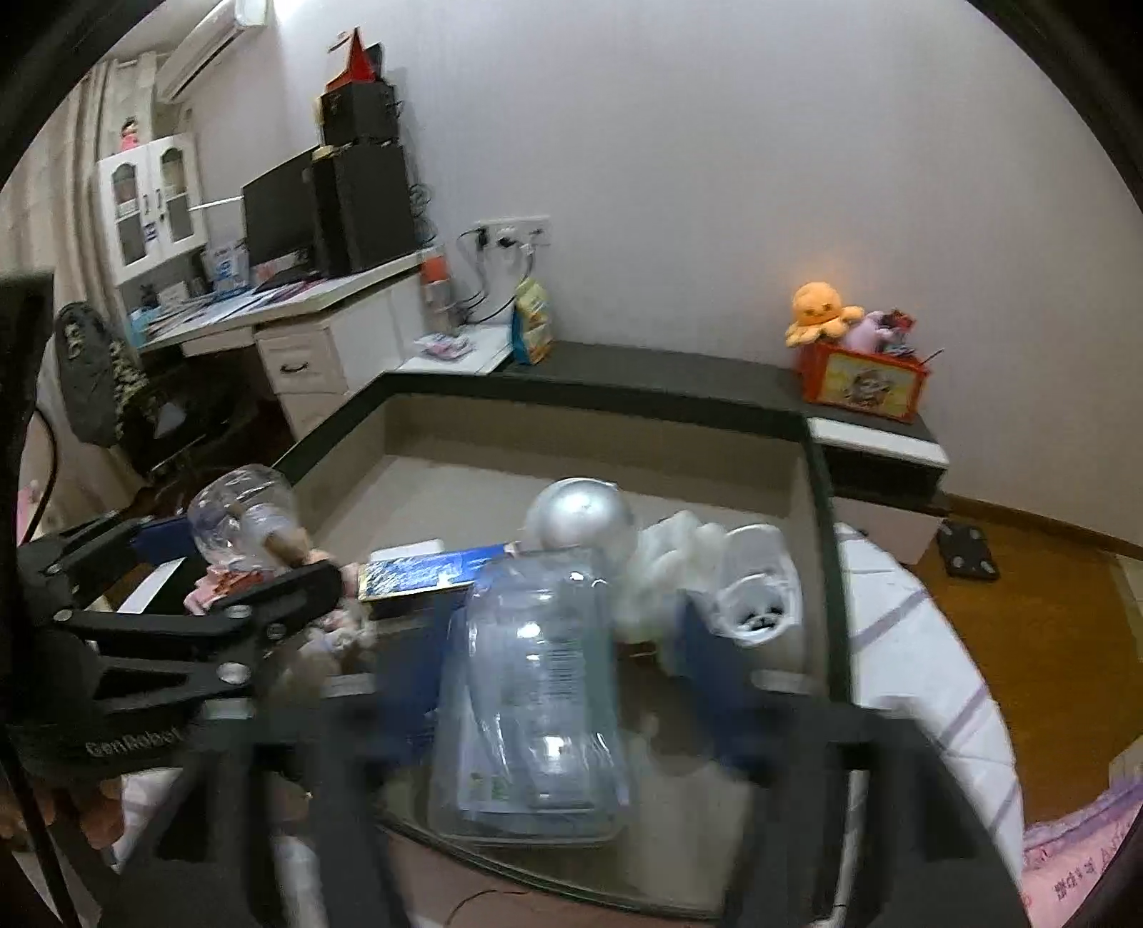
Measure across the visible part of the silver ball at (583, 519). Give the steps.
Physical size ≈ 3.7 cm
Opposite edges: (530, 507), (637, 532)
Apparent size = sqrt((637 - 530)^2 + (532 - 507)^2) = 110 px
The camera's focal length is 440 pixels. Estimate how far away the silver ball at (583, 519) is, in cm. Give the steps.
Distance from the camera = focal length * physical size / apparent size = 440 * 3.7 / 110 = 14.8 cm
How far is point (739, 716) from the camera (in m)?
0.068
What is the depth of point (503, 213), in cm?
105.3
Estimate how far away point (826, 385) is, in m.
0.880
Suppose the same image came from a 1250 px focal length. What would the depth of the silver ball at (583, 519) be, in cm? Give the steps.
Distance from the camera = focal length * physical size / apparent size = 1250 * 3.7 / 110 = 42.0 cm
